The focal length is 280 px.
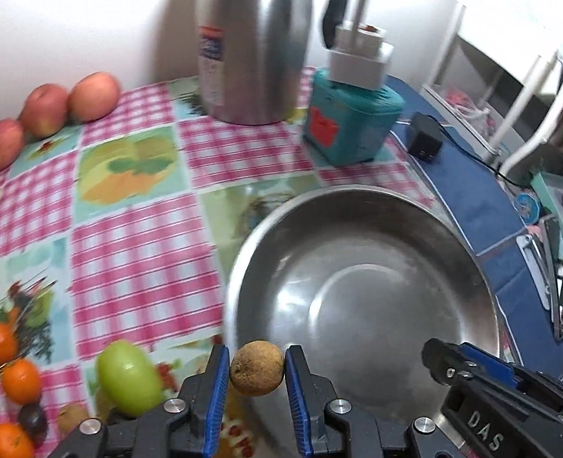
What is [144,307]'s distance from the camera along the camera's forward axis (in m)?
0.180

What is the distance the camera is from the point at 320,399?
0.255 feet

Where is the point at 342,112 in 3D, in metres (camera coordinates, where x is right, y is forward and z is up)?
(0.056, 0.237, 0.107)

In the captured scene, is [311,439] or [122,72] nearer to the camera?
[311,439]

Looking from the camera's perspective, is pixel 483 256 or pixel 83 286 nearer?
pixel 83 286

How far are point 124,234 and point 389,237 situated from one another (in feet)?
0.758

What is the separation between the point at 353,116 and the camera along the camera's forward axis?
233mm

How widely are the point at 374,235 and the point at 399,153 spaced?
0.151m

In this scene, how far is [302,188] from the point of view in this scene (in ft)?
0.866

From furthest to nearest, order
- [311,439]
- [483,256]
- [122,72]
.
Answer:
[122,72]
[483,256]
[311,439]

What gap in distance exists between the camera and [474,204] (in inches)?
12.23

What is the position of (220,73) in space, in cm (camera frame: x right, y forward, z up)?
(-5.9, 26.1, 16.8)

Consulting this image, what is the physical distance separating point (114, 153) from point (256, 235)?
7.80 inches

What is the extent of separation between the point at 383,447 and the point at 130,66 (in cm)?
47.0

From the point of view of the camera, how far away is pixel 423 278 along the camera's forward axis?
229mm

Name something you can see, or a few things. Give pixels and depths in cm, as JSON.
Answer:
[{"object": "steel bowl", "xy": [363, 248], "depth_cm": 23.6}, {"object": "bench", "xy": [139, 248], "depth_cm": 20.5}, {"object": "small brown fruit", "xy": [257, 368], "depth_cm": 10.2}, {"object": "green fruit", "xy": [129, 377], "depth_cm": 12.4}]

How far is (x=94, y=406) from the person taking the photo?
5.23 inches

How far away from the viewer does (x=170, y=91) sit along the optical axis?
34.5 centimetres
